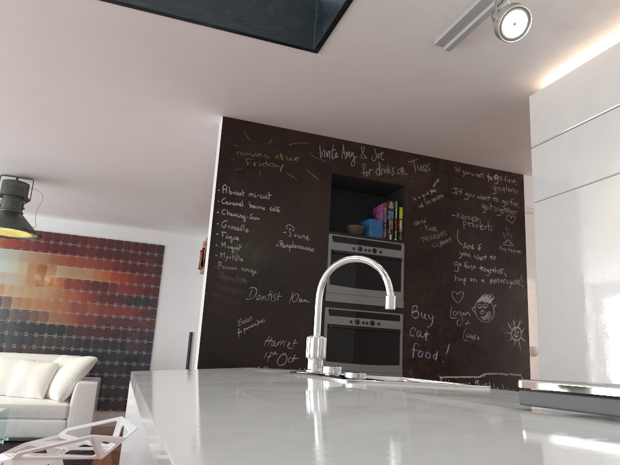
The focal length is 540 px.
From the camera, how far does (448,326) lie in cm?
386

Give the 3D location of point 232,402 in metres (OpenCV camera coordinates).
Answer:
(-0.13, 0.27, 0.87)

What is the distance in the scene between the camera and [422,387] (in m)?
1.30

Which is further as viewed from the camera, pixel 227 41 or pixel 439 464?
pixel 227 41

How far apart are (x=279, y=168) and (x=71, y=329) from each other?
14.4 feet

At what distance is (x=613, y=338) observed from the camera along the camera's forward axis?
7.47 ft

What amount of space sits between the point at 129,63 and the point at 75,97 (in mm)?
672

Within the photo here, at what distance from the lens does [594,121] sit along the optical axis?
8.27ft

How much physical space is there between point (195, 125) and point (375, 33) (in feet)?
5.36

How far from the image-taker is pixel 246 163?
11.8ft

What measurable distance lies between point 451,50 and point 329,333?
1887 millimetres

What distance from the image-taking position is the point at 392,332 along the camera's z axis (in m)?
3.70

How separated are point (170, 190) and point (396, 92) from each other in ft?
9.62

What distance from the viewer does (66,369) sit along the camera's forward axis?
216 inches

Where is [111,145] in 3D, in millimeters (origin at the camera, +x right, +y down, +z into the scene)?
(-1573, -692, 4247)

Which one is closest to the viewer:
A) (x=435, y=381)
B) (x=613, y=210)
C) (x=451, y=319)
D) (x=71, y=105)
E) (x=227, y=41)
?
(x=435, y=381)

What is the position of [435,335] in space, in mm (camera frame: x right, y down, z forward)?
(887, 728, 3810)

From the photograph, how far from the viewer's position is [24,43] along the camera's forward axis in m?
2.88

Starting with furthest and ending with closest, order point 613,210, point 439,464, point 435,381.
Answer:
1. point 613,210
2. point 435,381
3. point 439,464

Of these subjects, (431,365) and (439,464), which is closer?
(439,464)

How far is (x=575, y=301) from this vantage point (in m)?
2.49

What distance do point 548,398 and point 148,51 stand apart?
2.73 metres

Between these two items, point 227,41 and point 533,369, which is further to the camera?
point 533,369
